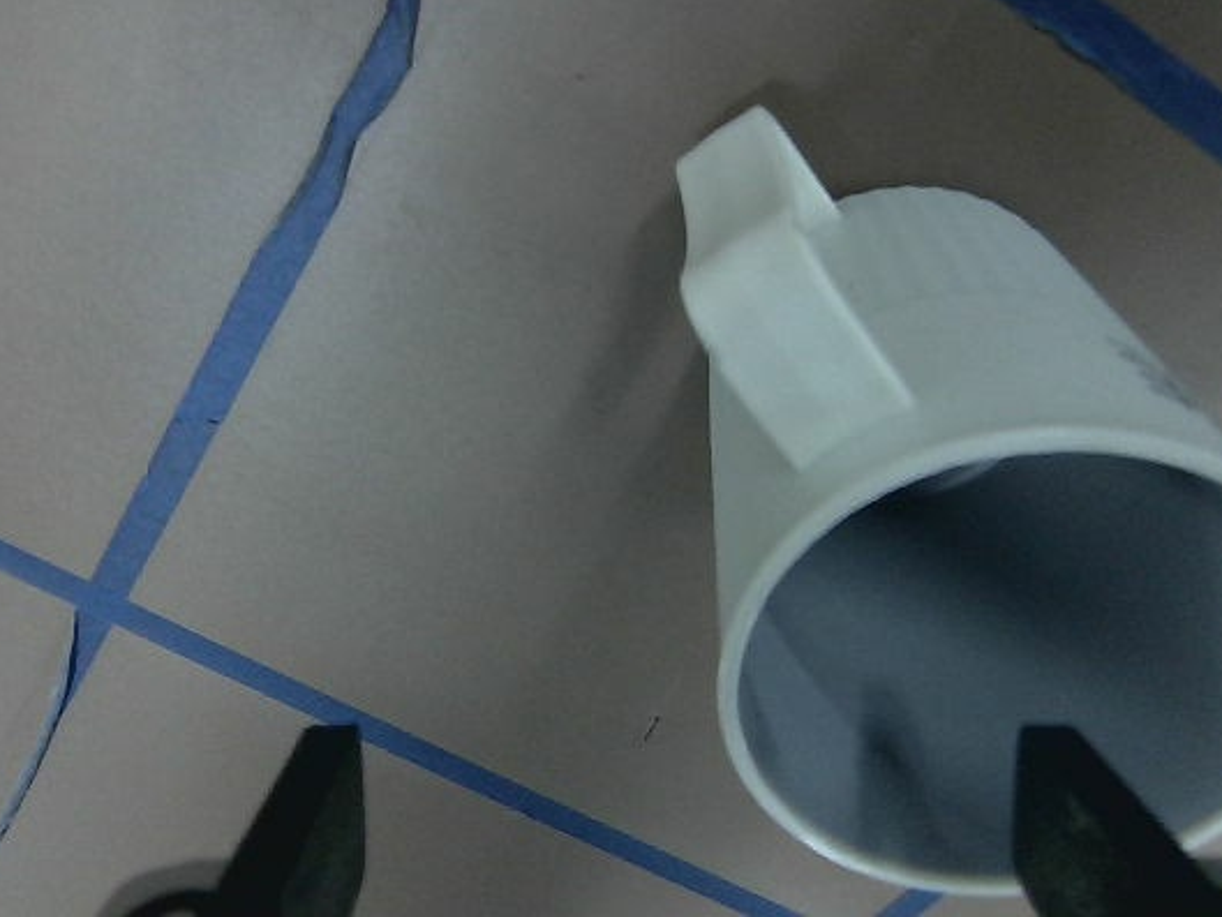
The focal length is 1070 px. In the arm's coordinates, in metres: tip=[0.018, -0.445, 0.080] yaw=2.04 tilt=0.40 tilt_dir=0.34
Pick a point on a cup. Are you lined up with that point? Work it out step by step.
Cup: pixel (1003, 564)
Where the gripper would land: (673, 428)
Offset right in the picture ≈ 0.068 m
Offset up in the picture ≈ -0.016 m
Picture right, in the arm's axes = (cos(yaw), sin(yaw)) = (cos(2.04), sin(2.04)) = (-0.452, 0.892)
Picture up, in the arm's axes = (-sin(yaw), cos(yaw)) = (-0.892, -0.452)
Move = offset right × picture right + offset up × picture up = 0.068 × (-0.452, 0.892) + (-0.016) × (-0.892, -0.452) = (-0.016, 0.068) m
Goal = tip + move = (0.018, -0.445) + (-0.016, 0.068) = (0.002, -0.377) m
Length of the move = √((-0.016)² + 0.068²) = 0.070 m
Lined up (within 0.02 m)? 0.070 ≥ 0.02, so no
